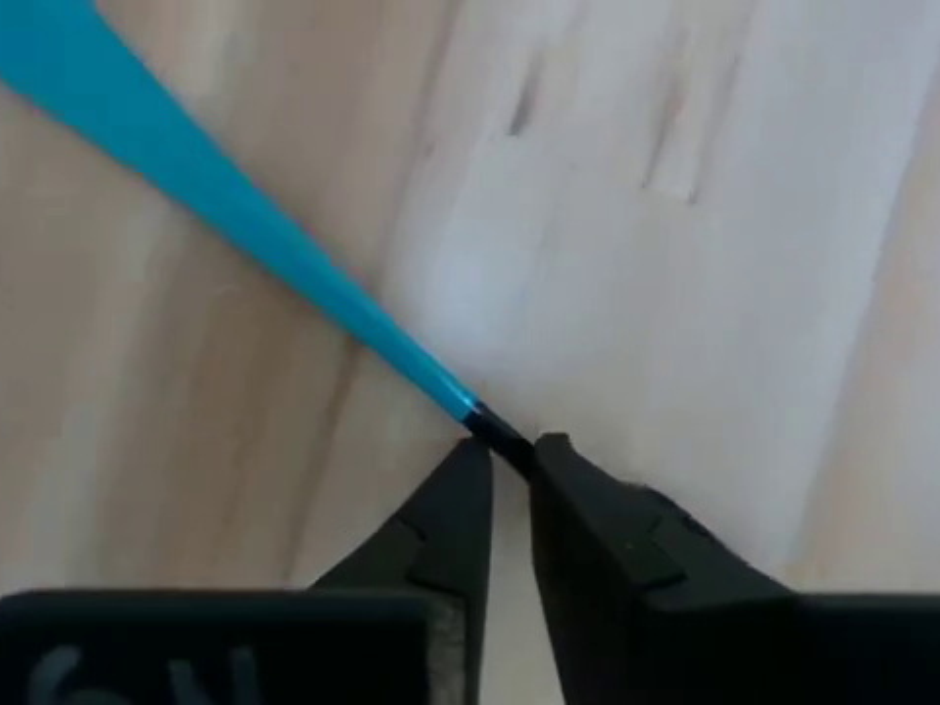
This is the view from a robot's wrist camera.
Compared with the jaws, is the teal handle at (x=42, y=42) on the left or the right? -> Left
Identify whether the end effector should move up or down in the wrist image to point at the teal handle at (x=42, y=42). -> Up
